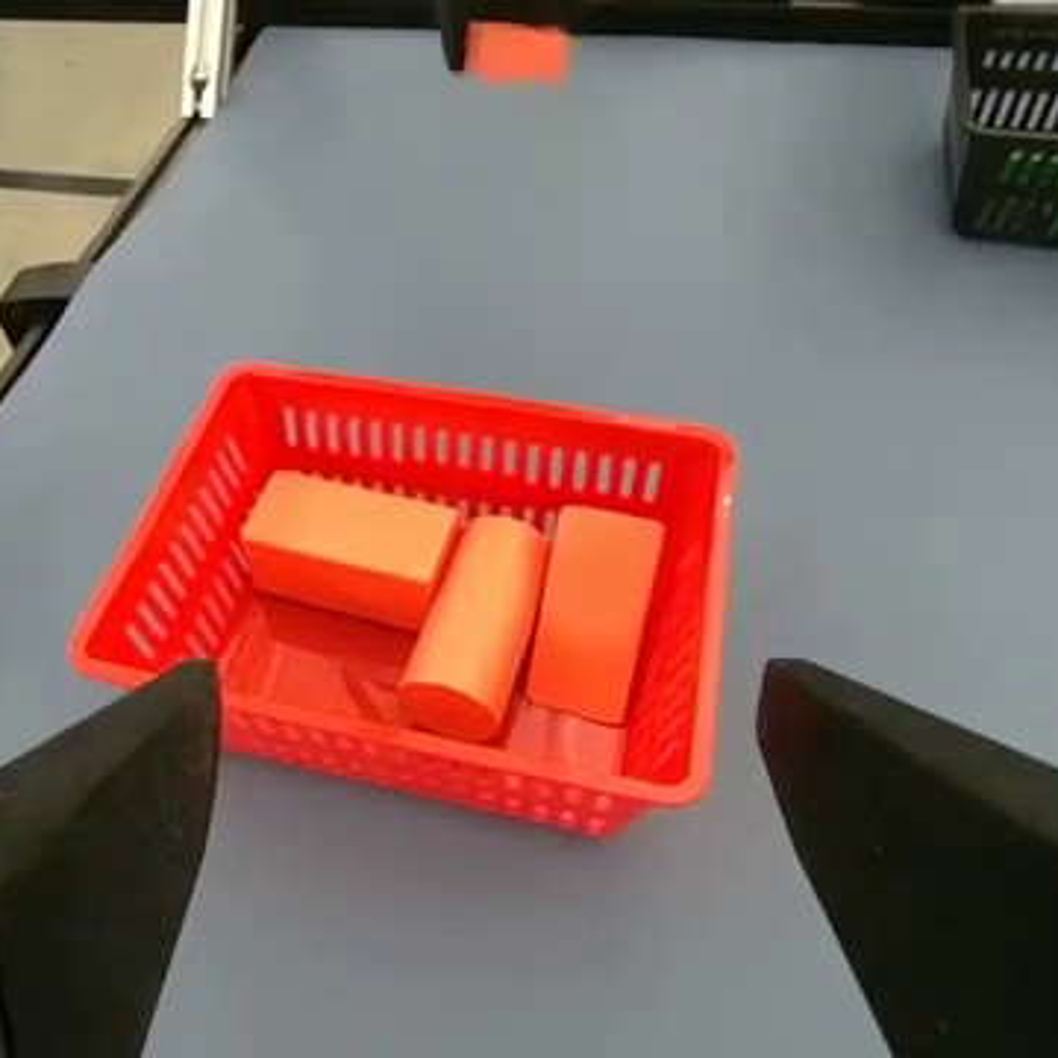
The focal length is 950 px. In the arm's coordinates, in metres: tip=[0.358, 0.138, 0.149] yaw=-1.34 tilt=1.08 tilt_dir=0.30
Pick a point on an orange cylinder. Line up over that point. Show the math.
Orange cylinder: at (474, 633)
Going straight down, the gripper lands at: (518, 1026)
Error right in the image ≈ -0.004 m
Error up in the image ≈ 0.087 m
Image right, in the arm's axes = (cos(yaw), sin(yaw)) = (cos(-1.34), sin(-1.34)) = (0.229, -0.973)
Image up, in the arm's axes = (-sin(yaw), cos(yaw)) = (0.973, 0.229)
Move = error right × image right + error up × image up = -0.004 × (0.229, -0.973) + 0.087 × (0.973, 0.229) = (0.084, 0.024) m
Target = tip + move = (0.358, 0.138) + (0.084, 0.024) = (0.442, 0.162) m
Distance to move = √(0.084² + 0.024²) = 0.087 m
Lined up before the move (within 0.02 m)? 0.087 ≥ 0.02, so no
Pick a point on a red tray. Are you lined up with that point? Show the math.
Red tray: at (489, 454)
Going straight down, the gripper lands at: (518, 1026)
Error right in the image ≈ 0.003 m
Error up in the image ≈ 0.142 m
Image right, in the arm's axes = (cos(yaw), sin(yaw)) = (cos(-1.34), sin(-1.34)) = (0.229, -0.973)
Image up, in the arm's axes = (-sin(yaw), cos(yaw)) = (0.973, 0.229)
Move = error right × image right + error up × image up = 0.003 × (0.229, -0.973) + 0.142 × (0.973, 0.229) = (0.139, 0.030) m
Target = tip + move = (0.358, 0.138) + (0.139, 0.030) = (0.497, 0.168) m
Distance to move = √(0.139² + 0.030²) = 0.142 m
Lined up (within 0.02 m)? 0.142 ≥ 0.02, so no
